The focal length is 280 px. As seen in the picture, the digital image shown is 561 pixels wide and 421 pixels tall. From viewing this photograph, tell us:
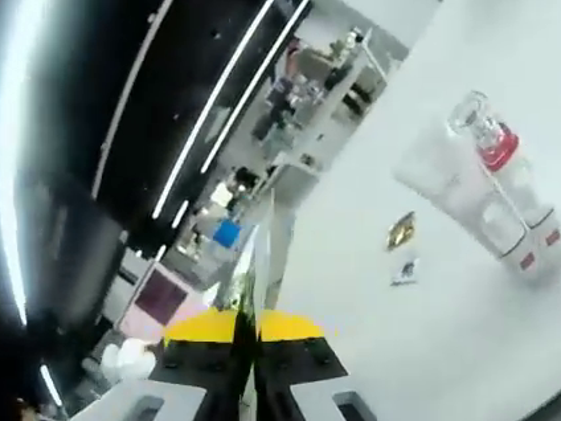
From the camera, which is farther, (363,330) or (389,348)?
(363,330)

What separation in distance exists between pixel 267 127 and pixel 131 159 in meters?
2.71

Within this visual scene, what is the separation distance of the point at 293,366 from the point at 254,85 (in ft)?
19.12

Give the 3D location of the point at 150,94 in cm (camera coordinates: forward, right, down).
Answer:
(325.4, -173.6, -155.9)

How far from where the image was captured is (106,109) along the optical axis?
2503mm

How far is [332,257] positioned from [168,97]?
12.686 feet

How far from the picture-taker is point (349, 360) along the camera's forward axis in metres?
0.38

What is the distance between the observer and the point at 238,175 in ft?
18.25

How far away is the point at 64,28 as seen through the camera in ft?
4.63

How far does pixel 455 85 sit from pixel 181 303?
89.2 centimetres

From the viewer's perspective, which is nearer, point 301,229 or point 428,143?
point 428,143

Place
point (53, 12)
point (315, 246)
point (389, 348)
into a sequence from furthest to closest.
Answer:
point (53, 12) → point (315, 246) → point (389, 348)

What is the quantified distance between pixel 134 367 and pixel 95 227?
17.75 inches

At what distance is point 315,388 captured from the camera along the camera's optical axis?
6.3cm

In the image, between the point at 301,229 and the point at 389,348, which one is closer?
the point at 389,348

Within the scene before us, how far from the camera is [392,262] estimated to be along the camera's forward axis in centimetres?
44.6

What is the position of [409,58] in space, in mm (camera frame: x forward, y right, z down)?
(946, 554, -603)

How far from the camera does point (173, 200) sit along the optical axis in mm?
5589

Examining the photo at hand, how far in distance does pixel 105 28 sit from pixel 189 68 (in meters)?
1.88

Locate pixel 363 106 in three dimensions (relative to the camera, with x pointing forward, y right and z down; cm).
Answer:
(424.6, 139.5, -166.7)

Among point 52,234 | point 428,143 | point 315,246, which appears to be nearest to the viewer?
point 428,143

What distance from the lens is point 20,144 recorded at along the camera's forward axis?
1649 mm

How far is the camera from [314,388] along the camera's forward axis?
0.06 metres
